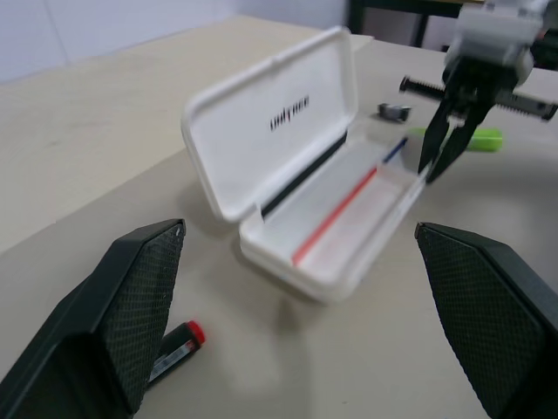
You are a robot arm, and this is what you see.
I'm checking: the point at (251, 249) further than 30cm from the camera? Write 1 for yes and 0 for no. 0
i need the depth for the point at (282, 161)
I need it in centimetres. Approximately 27.3cm.
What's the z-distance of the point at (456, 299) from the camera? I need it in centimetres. I'd say 8.1cm.
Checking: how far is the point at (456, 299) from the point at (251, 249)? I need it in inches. Somewhere around 6.8in.
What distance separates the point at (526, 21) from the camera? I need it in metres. Roughly 0.232m from the viewpoint.
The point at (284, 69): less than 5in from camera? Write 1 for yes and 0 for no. 0
